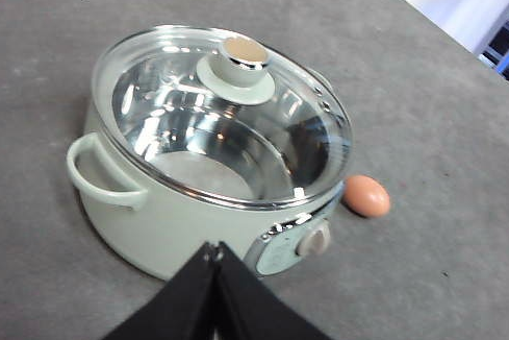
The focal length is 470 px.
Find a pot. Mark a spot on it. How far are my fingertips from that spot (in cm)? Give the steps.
Where the fingertips would meet: pixel (213, 257), depth ≈ 13.3 cm
Pot: pixel (184, 215), depth ≈ 34.9 cm
Ahead = object depth - fingertip depth = 34.9 - 13.3 = 21.6 cm
Right of the fingertips ≈ -2.1 cm
Down from the fingertips ≈ 1.2 cm
Straight-line distance = sqrt(ahead^2 + right^2 + down^2) = sqrt(21.6^2 + (-2.1)^2 + 1.2^2) = 21.7 cm
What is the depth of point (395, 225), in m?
0.564
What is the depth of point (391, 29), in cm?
95.3
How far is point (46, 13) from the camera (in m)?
0.681
